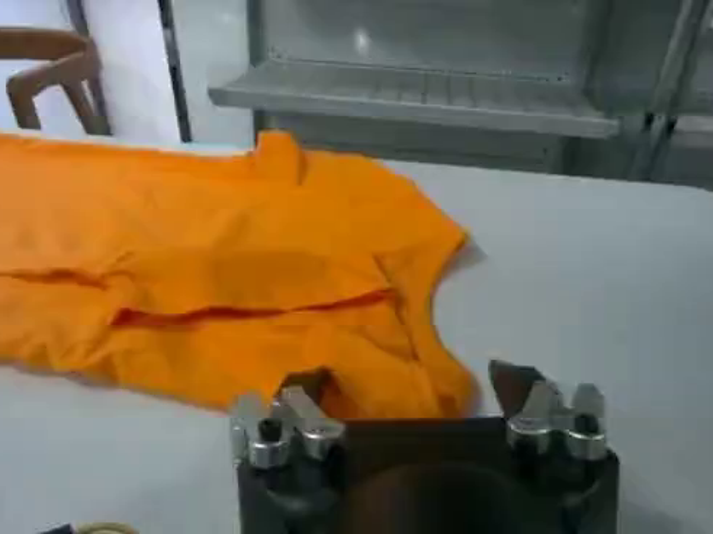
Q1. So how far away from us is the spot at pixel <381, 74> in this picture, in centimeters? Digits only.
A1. 127.5

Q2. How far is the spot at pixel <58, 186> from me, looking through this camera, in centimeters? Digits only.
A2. 45.2

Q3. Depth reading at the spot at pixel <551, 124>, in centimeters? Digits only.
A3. 100.3

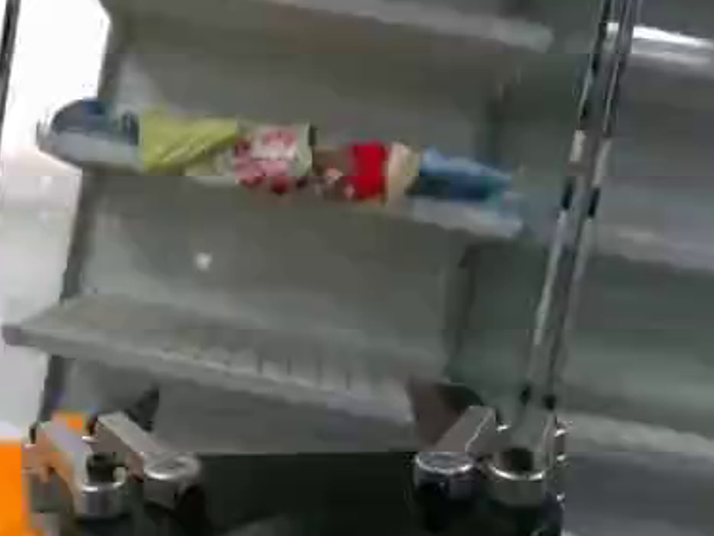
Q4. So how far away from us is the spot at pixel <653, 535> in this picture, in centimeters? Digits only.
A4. 144.0

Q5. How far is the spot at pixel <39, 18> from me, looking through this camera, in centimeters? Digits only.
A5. 152.5

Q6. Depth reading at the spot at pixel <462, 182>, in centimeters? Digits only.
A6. 115.8

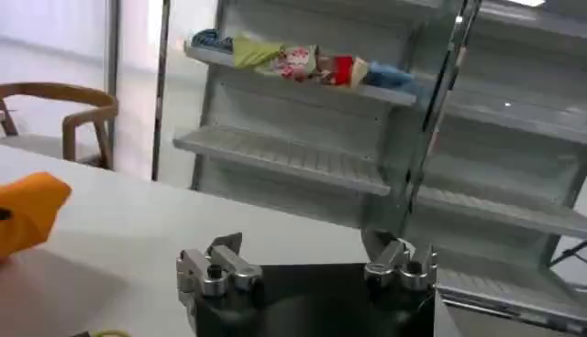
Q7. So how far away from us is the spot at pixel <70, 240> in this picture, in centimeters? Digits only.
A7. 43.7

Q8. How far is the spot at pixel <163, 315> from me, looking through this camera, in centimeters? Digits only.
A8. 35.0

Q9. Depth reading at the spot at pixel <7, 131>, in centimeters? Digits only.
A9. 155.1

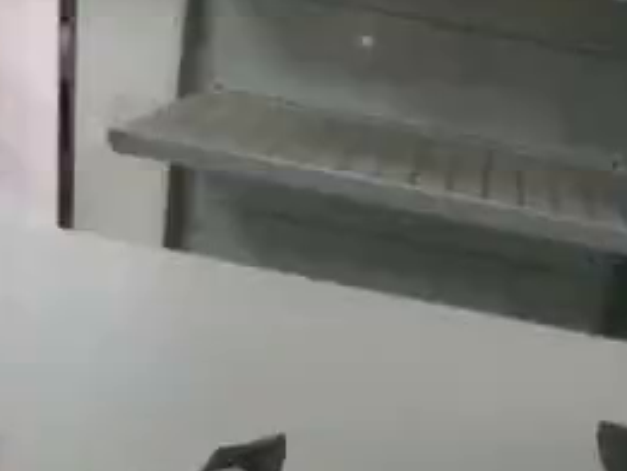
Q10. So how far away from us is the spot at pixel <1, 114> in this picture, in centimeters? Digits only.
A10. 202.9

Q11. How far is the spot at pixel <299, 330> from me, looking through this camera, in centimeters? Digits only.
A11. 59.6

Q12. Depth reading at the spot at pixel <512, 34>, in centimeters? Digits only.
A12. 145.1

